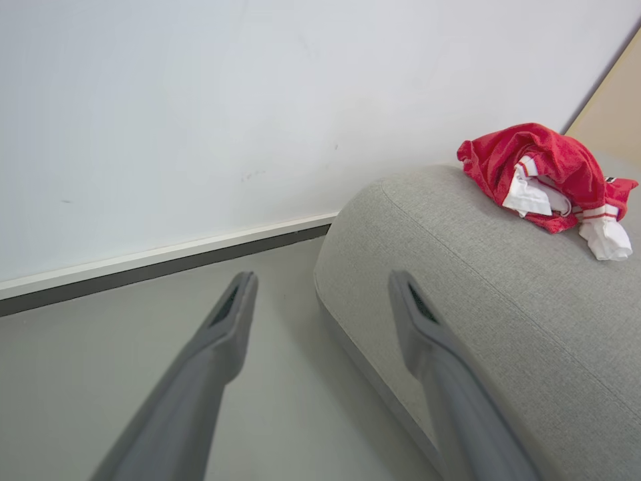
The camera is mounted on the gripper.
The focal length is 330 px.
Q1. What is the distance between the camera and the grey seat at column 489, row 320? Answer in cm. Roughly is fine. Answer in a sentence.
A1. Seen from the camera, the grey seat at column 489, row 320 lies at a depth of 35 cm.

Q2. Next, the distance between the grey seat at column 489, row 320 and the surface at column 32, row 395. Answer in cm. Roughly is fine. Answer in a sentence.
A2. Measured in 3D, the distance from the grey seat at column 489, row 320 to the surface at column 32, row 395 is 58 cm.

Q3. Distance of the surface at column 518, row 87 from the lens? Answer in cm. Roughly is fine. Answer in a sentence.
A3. The range from the camera to the surface at column 518, row 87 is 92 cm.

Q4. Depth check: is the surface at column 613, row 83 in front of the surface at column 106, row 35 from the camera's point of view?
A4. No.

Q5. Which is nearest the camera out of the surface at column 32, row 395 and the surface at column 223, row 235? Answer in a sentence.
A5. Between the surface at column 32, row 395 and the surface at column 223, row 235, the one closer to the camera is the surface at column 32, row 395.

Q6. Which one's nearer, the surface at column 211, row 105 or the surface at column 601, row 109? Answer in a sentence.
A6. In the depth comparison of the surface at column 211, row 105 and the surface at column 601, row 109, the closer one is the surface at column 211, row 105.

